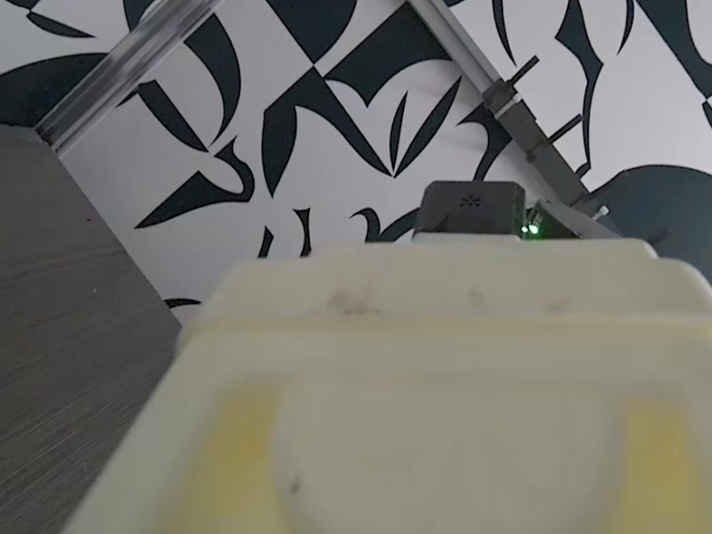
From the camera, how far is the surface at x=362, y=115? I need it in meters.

It's about 0.770 m away.

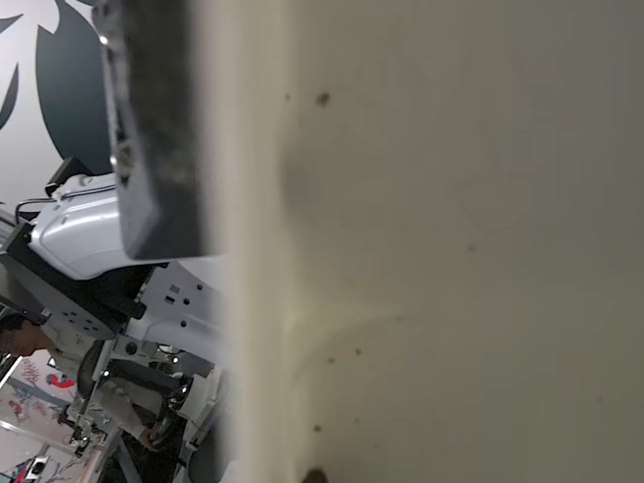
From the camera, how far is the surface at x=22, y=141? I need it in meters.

It's about 0.672 m away.

